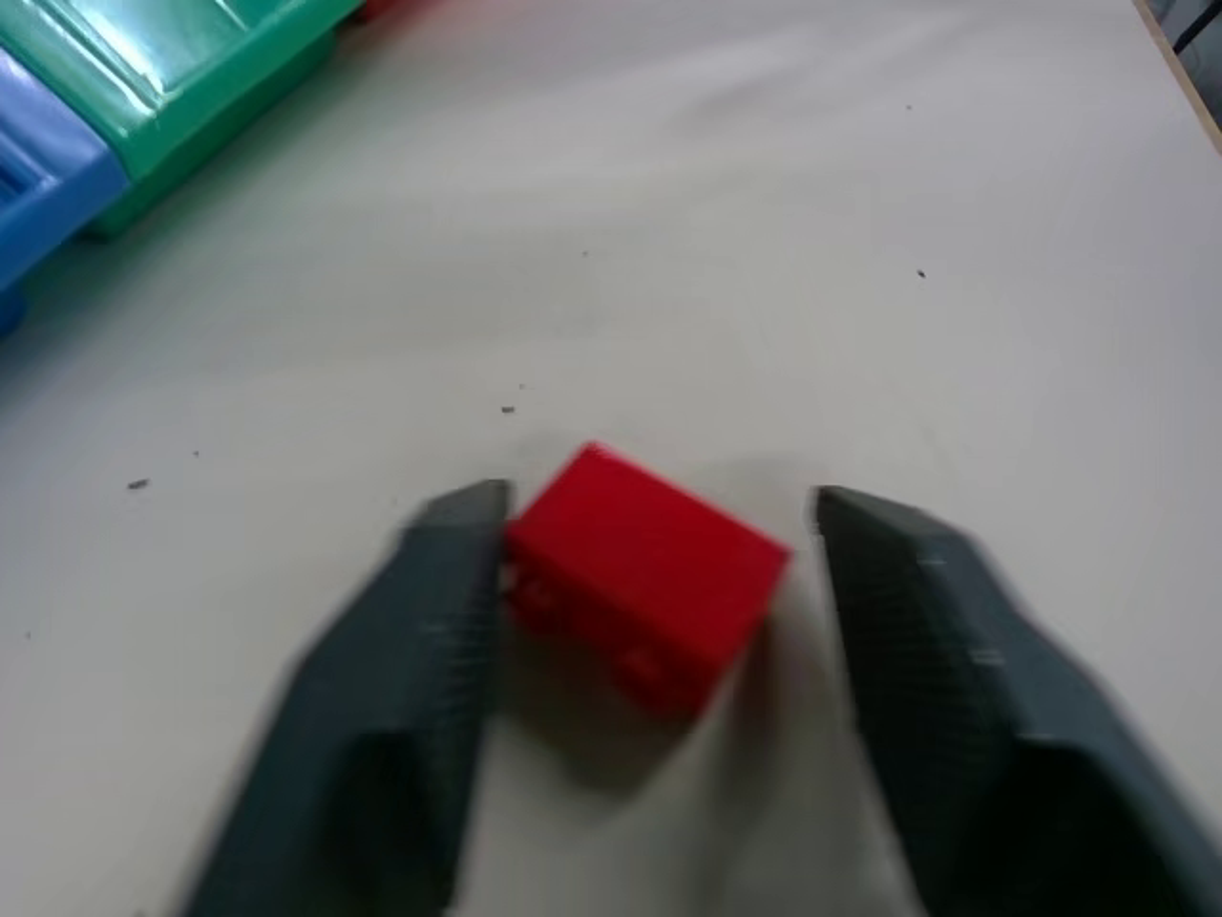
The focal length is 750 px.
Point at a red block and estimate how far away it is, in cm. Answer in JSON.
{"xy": [638, 572], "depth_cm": 9.5}
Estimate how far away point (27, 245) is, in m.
0.123
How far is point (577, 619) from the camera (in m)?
0.100
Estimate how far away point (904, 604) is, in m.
0.081
